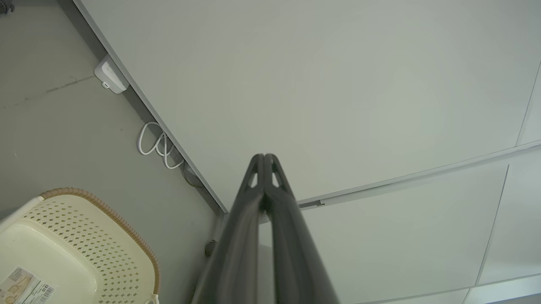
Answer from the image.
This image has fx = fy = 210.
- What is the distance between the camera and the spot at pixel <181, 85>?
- Estimated at 62 cm.
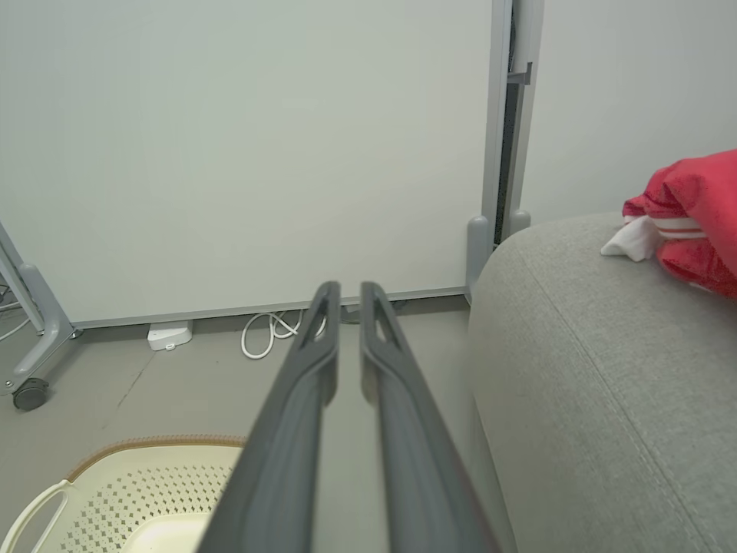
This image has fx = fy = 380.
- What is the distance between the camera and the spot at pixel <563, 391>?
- Estimated at 28 cm.
